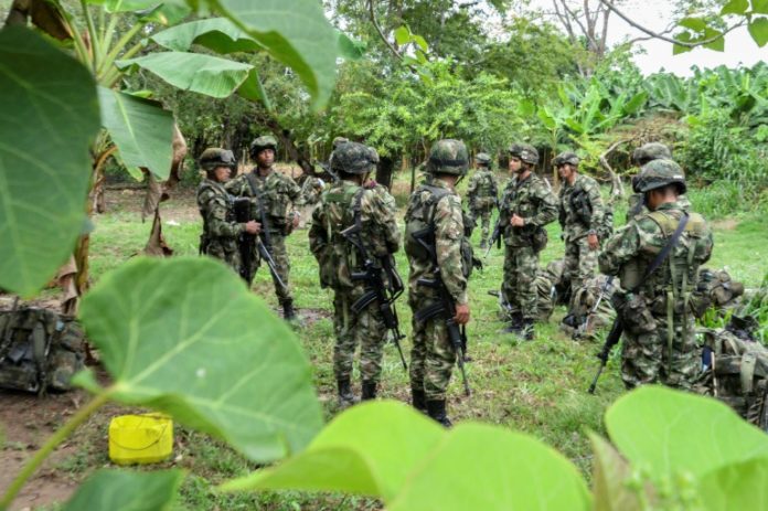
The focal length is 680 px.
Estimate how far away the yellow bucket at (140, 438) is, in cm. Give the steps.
Edge pixels: (107, 438), (174, 438)
Real span ≈ 33.4 cm
Span in the image = 174 − 107 = 67 px
Depth = focal length × real span / span in the image = 680 × 33.4 / 67 = 339.0 cm
